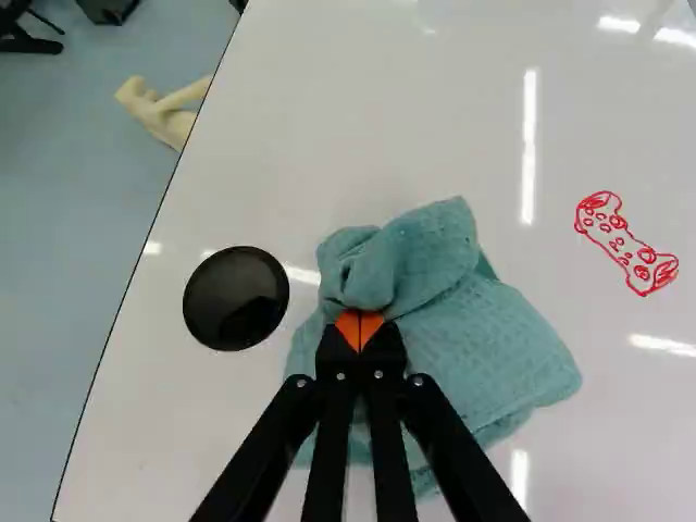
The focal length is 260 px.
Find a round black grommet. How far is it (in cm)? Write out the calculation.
Pixel: (237, 299)
Opposite edges: (183, 298), (288, 298)
Span in the image = 288 - 183 = 105 px
Real span ≈ 9.0 cm
Distance from the camera = focal length × real span / span in the image = 260 × 9.0 / 105 = 22.3 cm
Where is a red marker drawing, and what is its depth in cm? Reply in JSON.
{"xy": [629, 243], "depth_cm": 22.6}
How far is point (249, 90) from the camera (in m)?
0.280
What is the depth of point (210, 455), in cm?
18.7
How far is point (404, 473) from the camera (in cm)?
8.7
